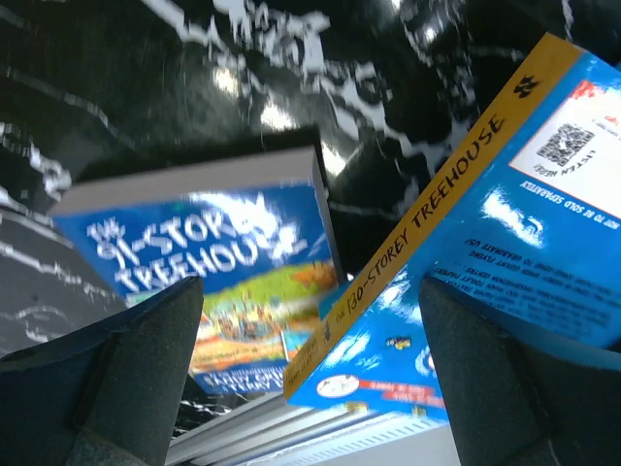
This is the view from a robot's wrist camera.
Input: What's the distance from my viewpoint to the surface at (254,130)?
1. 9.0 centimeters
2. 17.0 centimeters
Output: 2
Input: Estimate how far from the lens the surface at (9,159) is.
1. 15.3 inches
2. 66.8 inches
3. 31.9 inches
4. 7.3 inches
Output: 4
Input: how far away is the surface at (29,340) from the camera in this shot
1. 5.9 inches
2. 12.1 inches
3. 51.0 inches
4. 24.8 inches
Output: 2
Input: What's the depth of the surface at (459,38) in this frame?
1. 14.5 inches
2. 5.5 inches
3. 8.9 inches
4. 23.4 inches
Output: 2
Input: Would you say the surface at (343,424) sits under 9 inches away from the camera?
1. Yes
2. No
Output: 2
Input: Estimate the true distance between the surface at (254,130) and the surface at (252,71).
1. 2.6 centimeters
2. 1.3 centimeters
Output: 1
